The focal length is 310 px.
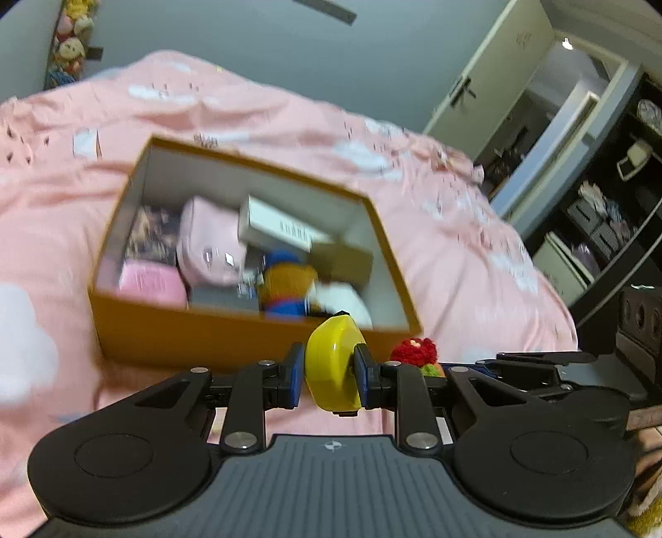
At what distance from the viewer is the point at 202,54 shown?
1410 mm

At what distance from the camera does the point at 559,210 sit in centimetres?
179.8

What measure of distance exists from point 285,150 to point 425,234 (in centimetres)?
30.2

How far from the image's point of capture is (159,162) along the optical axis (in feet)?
1.001

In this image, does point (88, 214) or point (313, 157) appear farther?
point (313, 157)

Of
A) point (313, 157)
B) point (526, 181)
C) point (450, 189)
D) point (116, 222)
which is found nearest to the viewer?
point (116, 222)

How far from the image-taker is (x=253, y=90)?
0.652 m

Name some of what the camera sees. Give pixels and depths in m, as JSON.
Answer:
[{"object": "white carton", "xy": [277, 225], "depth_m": 0.379}, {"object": "yellow tape measure", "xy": [333, 364], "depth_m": 0.141}, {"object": "pink pouch", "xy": [211, 244], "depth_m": 0.322}, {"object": "open orange box", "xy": [206, 335], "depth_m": 0.220}, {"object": "door", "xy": [488, 83], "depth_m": 1.726}, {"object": "pink bedspread", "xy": [435, 248], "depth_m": 0.461}]

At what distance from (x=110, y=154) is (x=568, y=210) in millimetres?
2506

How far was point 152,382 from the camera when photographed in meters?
0.235

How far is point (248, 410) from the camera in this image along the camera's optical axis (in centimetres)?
7.4

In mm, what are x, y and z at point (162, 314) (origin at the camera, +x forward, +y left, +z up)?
(187, 116, -25)

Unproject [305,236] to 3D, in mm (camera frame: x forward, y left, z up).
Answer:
(408, 35, 54)

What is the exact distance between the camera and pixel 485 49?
1476 millimetres

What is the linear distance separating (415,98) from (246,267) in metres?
2.128

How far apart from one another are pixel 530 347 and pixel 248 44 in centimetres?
203.5

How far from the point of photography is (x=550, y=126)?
2.485 metres

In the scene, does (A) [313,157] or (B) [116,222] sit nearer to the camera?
(B) [116,222]
